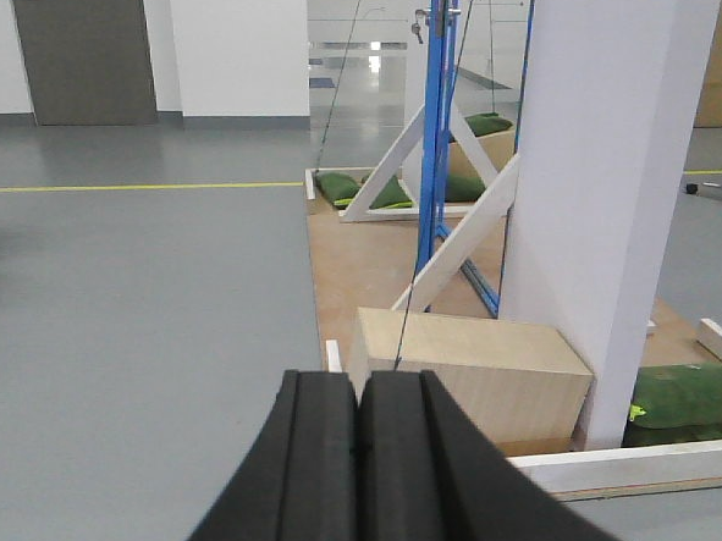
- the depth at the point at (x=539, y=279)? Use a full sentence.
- The picture puts the point at (x=539, y=279) at a depth of 1.58 m.
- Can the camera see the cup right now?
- No
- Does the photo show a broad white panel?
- Yes
